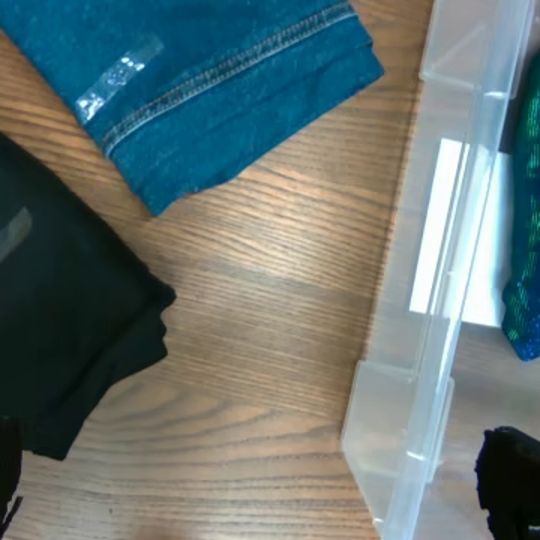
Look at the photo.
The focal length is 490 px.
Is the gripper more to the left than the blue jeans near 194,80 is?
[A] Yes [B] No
[B]
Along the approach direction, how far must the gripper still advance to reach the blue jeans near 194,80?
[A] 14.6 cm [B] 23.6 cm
[B]
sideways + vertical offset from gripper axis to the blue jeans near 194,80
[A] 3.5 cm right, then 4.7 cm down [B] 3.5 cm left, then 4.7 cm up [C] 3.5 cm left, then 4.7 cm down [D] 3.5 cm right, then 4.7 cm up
[B]
